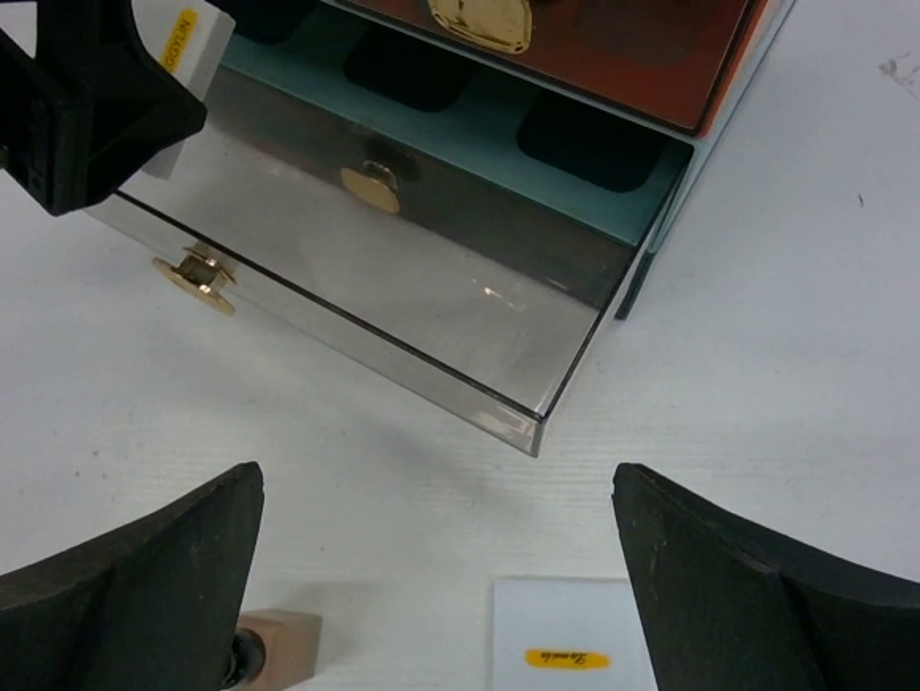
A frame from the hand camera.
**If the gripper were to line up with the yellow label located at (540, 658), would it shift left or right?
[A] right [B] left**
A

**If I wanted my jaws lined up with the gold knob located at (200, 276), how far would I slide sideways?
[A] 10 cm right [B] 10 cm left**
B

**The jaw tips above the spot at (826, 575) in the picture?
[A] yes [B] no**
A

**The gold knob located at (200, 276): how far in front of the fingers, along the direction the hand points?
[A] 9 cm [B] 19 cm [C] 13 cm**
C

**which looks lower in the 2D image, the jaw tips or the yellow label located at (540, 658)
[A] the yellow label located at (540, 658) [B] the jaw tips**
A

